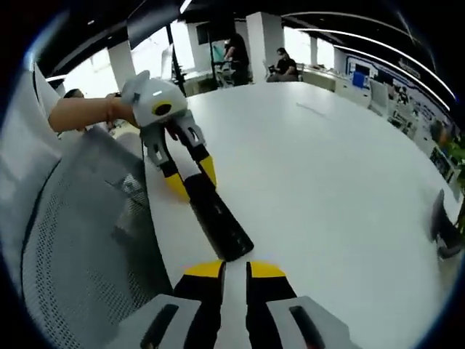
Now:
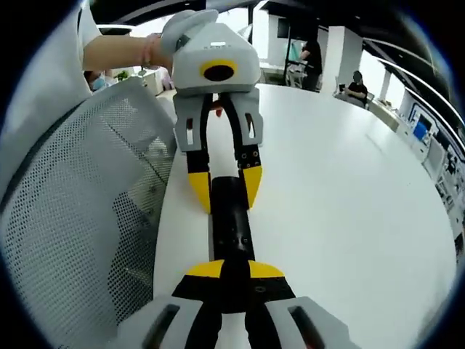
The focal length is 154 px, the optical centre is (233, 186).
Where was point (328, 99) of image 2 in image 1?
[261, 85]
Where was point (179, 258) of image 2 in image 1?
[181, 239]
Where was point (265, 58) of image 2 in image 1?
[193, 67]
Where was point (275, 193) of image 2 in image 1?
[231, 170]
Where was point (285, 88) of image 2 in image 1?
[218, 91]
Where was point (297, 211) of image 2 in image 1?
[252, 176]
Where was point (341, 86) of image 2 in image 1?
[270, 68]
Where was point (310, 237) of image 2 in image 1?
[269, 188]
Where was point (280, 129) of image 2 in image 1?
[221, 126]
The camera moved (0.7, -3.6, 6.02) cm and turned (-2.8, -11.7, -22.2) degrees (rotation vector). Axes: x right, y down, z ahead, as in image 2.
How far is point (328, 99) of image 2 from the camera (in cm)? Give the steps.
In image 1: (261, 85)
Lens distortion: too large to triangulate
Depth ≈ 60.1 cm
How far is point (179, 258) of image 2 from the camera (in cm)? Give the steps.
In image 1: (181, 239)
Lens distortion: too large to triangulate
Depth ≈ 13.7 cm
